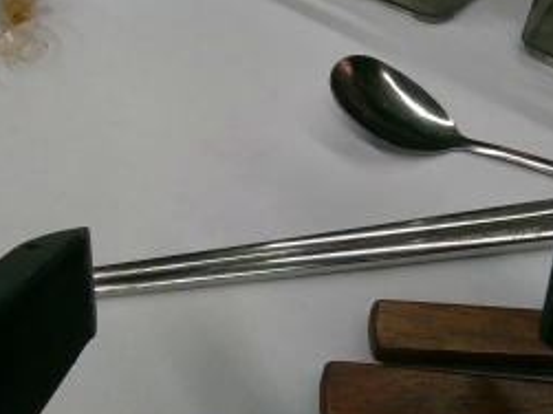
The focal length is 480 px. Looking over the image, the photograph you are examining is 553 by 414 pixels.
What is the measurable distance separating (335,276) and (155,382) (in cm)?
5.9

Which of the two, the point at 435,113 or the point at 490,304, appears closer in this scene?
the point at 490,304

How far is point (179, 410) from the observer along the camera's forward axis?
4.92 inches

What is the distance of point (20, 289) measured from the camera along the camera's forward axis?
66mm

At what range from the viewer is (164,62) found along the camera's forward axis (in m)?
0.23

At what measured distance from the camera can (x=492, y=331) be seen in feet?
0.39

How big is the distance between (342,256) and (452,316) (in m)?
0.04

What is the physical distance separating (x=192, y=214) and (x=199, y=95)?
6.5 cm

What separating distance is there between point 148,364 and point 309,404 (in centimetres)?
4.7

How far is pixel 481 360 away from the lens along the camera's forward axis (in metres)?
0.12

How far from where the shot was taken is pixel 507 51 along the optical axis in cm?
19.7

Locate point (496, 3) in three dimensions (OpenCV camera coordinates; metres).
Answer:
(0.100, -0.093, 0.219)

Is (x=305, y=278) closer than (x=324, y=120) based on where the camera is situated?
Yes

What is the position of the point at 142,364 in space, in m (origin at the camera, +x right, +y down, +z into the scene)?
(-0.038, 0.045, 0.134)

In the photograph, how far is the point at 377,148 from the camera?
0.17 meters

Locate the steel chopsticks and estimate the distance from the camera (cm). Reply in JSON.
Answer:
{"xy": [329, 247], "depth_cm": 14.8}

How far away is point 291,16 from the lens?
0.23 m

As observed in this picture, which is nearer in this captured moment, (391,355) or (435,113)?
(391,355)
